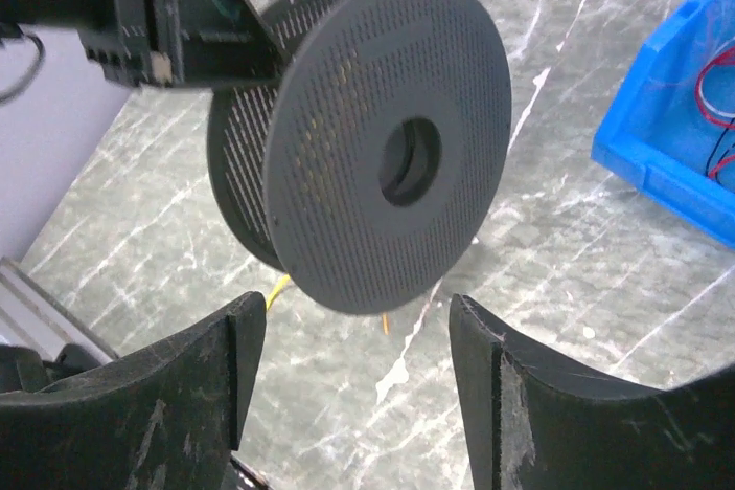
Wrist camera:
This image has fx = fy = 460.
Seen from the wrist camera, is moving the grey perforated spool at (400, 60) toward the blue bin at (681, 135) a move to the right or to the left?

right

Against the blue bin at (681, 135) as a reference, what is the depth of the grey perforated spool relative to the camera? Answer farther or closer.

closer

